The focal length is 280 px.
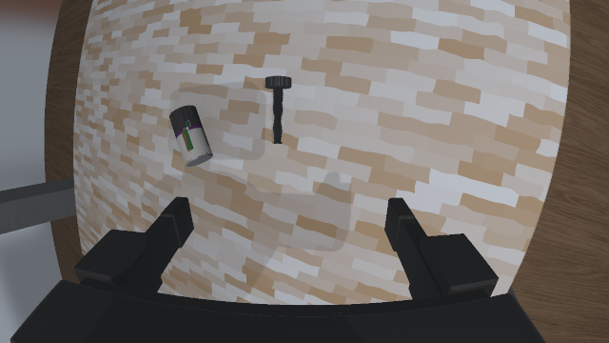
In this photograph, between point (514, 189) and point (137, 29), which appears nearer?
point (514, 189)

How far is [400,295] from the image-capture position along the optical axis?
239mm

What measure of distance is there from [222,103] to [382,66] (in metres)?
0.171

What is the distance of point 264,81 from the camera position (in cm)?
26.7

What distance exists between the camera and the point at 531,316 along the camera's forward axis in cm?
89.3

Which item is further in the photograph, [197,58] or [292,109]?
[197,58]

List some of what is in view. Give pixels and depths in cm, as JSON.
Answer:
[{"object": "battery", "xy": [190, 135], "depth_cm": 27.9}, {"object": "bolt", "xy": [278, 103], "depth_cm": 24.7}]

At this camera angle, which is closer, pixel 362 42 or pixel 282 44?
pixel 362 42

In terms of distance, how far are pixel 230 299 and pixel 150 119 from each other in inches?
10.43

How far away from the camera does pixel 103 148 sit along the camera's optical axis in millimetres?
418

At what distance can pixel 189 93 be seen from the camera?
1.017 ft

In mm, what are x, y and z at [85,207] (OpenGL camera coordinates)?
(-487, -79, -490)

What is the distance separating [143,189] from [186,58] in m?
0.202

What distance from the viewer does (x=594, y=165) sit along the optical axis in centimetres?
72.8

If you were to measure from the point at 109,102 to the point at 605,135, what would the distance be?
162.3cm

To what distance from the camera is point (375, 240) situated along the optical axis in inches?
9.56

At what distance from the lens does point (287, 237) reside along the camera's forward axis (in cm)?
27.9

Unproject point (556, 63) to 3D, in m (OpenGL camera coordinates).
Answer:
(0.210, 0.090, -0.156)
